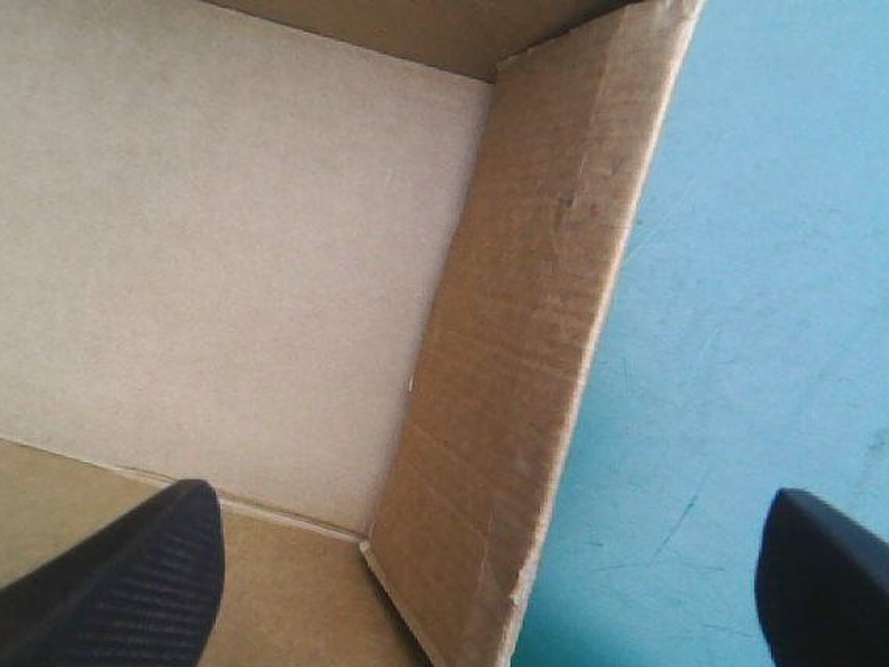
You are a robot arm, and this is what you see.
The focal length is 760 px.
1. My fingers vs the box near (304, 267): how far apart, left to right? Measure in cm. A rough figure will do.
7 centimetres to the left.
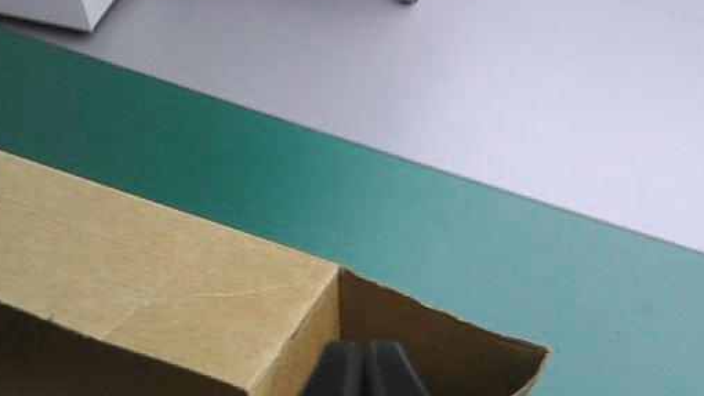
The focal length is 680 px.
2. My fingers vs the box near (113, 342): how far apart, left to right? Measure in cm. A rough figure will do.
10 centimetres to the left.
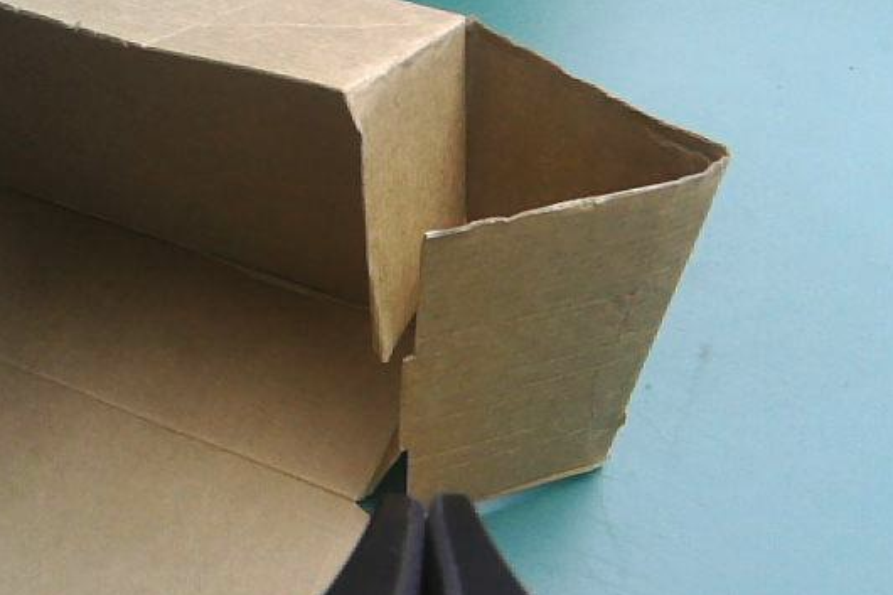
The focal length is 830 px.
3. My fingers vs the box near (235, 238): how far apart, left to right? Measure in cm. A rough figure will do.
10 centimetres to the left.
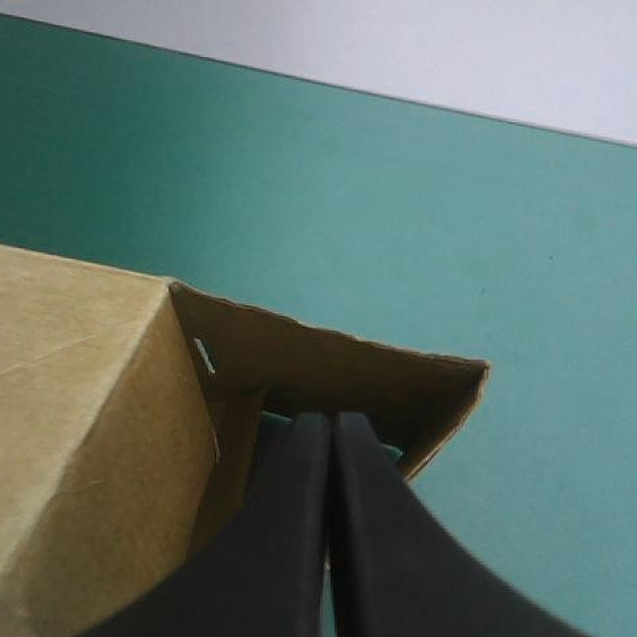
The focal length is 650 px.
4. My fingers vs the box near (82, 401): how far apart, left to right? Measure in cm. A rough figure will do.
7 centimetres to the left.
